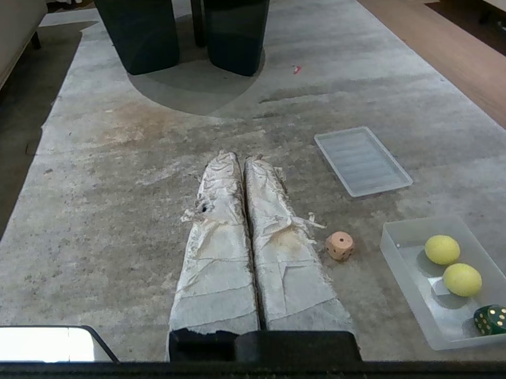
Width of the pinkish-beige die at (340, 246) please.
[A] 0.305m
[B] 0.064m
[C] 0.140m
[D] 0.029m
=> B
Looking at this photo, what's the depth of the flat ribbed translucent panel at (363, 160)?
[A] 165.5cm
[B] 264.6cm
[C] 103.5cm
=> C
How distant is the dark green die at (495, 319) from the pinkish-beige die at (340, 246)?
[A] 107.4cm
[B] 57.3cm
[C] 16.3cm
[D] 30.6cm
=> D
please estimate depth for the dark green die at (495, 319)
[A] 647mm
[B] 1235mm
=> A
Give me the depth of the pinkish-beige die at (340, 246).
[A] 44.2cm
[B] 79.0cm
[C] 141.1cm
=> B
